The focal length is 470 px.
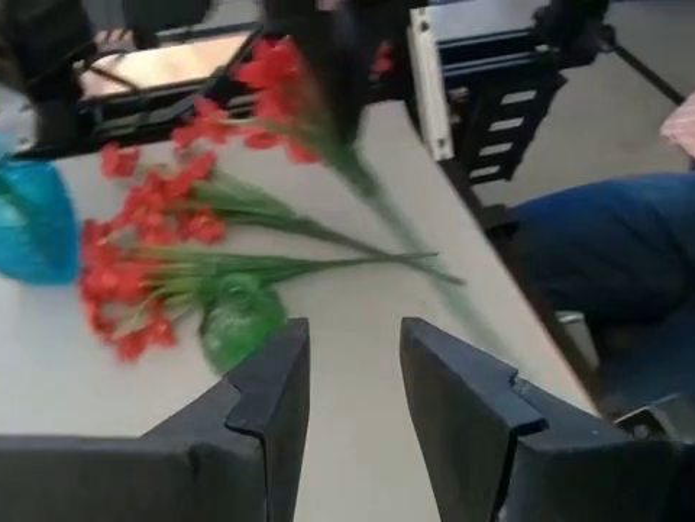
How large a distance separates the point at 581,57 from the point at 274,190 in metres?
0.420

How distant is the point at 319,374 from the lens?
351mm

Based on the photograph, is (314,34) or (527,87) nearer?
(314,34)

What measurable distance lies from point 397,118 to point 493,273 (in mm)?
210

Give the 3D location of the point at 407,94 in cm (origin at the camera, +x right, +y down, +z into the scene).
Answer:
(6.6, -18.4, 52.7)

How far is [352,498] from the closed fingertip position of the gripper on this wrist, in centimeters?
23.8

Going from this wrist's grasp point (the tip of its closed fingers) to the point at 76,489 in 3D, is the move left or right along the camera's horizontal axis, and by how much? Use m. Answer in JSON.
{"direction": "left", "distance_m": 0.022}

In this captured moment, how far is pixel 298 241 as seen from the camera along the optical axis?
1.375 ft

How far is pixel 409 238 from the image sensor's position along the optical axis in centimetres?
43.0

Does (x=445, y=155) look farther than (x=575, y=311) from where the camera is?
No

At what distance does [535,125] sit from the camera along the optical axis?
657mm

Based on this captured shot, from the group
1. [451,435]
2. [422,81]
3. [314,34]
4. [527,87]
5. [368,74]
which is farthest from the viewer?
[527,87]

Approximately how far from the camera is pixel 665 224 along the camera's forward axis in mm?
642

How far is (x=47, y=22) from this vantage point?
36.1 cm

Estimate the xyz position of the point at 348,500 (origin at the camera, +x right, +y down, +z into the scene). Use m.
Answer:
(0.000, 0.157, 0.304)

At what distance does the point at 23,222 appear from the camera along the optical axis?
1.011 ft

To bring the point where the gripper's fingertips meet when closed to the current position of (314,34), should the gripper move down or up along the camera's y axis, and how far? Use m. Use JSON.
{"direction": "up", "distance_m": 0.122}

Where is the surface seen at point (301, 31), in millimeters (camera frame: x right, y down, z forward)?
(-20, -102, 207)

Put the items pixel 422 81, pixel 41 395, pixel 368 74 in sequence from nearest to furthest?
pixel 368 74 → pixel 41 395 → pixel 422 81

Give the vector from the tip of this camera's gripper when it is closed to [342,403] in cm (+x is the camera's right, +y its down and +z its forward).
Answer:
(-0.6, 8.3, 23.0)

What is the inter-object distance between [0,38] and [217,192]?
202mm

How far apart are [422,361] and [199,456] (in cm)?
6.2

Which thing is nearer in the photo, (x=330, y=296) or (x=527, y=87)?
(x=330, y=296)

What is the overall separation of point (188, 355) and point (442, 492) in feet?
0.989

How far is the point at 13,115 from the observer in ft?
1.476

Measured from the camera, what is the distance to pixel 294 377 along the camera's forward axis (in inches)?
3.04

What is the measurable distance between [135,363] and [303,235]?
0.176m
